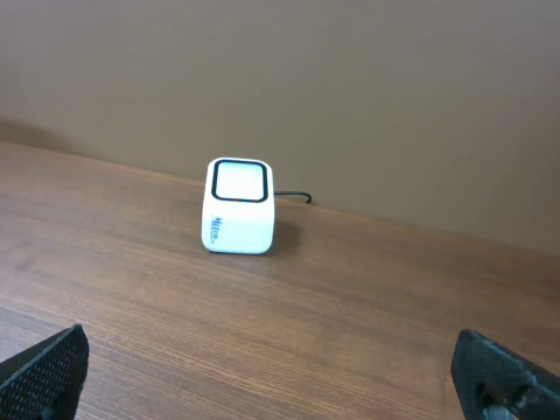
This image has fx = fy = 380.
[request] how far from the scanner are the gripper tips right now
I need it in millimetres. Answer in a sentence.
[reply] The fingertips are 376 millimetres from the scanner.
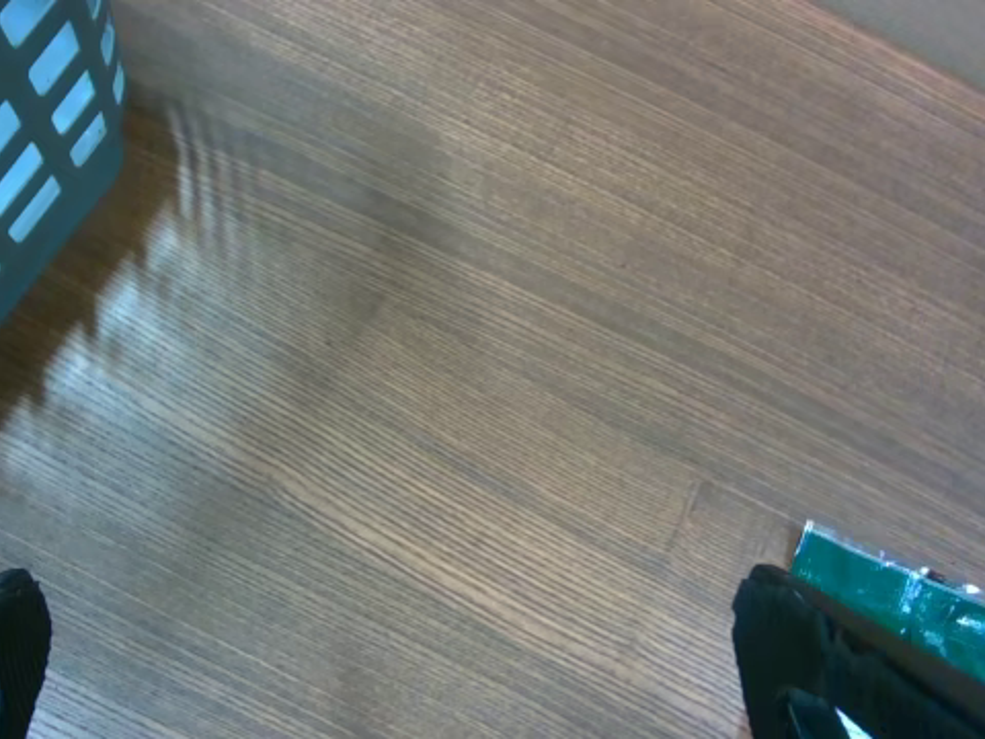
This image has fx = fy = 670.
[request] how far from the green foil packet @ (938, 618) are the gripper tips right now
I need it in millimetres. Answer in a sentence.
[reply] The fingertips are 316 millimetres from the green foil packet @ (938, 618).
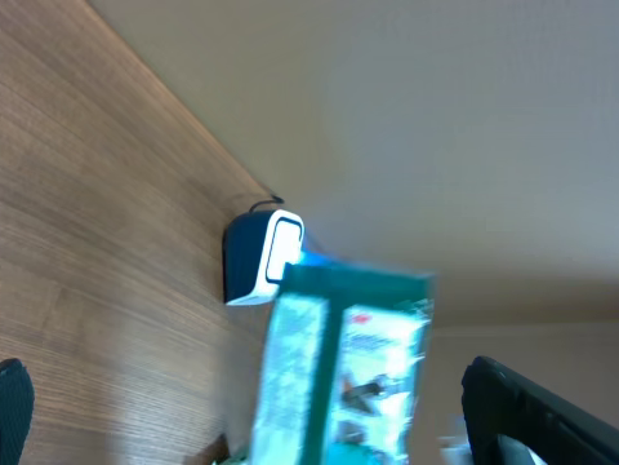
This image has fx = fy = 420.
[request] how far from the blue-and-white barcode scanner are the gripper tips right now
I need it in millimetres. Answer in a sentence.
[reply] The fingertips are 407 millimetres from the blue-and-white barcode scanner.
